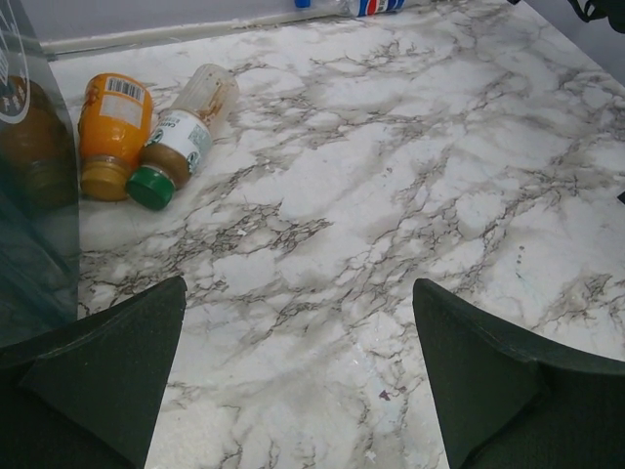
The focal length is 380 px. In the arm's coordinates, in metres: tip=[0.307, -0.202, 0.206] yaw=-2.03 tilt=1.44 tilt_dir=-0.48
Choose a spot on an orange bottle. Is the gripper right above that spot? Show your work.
Orange bottle: at (115, 116)
Going straight down, the gripper lands at: (273, 387)
Offset right in the image: about -0.161 m
Offset up in the image: about 0.220 m
Image right, in the arm's axes = (cos(yaw), sin(yaw)) = (cos(-2.03), sin(-2.03)) = (-0.443, -0.896)
Image up, in the arm's axes = (-sin(yaw), cos(yaw)) = (0.896, -0.443)
Move = offset right * image right + offset up * image up = -0.161 * (-0.443, -0.896) + 0.220 * (0.896, -0.443) = (0.268, 0.047) m
New position = tip + move = (0.307, -0.202) + (0.268, 0.047) = (0.575, -0.155) m
Length of the move = sqrt(0.268^2 + 0.047^2) = 0.272 m
Lined up (within 0.02 m)? 0.272 >= 0.02, so no
